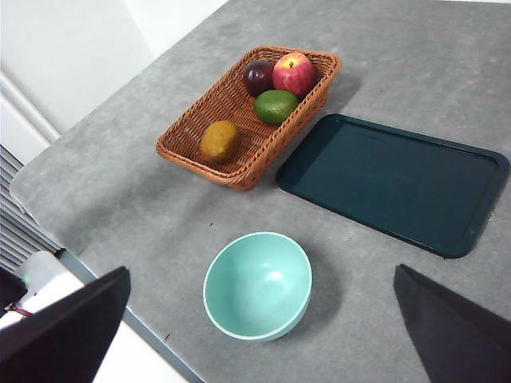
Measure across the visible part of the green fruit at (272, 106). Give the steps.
Real size ~ 6.2 cm
Opposite edges: (260, 119), (288, 91)
Size in the image = sqrt((288 - 260)**2 + (119 - 91)**2) = 40 px
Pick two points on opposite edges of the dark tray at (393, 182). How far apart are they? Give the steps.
Real size ~ 26.7 cm
Opposite edges: (306, 137), (490, 213)
Size in the image = sqrt((490 - 306)**2 + (213 - 137)**2) = 199 px
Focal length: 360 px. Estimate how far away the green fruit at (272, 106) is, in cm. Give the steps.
Distance from the camera = focal length * real size / size in the image = 360 * 6.2 / 40 = 55.8 cm
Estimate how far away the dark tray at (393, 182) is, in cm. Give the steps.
Distance from the camera = focal length * real size / size in the image = 360 * 26.7 / 199 = 48.3 cm
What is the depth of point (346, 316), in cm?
38.6
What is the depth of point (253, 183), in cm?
52.7
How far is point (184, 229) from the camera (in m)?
0.53
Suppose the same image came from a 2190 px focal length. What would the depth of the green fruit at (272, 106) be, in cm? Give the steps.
Distance from the camera = focal length * real size / size in the image = 2190 * 6.2 / 40 = 339.4 cm
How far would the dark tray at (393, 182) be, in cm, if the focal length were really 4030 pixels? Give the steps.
Distance from the camera = focal length * real size / size in the image = 4030 * 26.7 / 199 = 540.7 cm
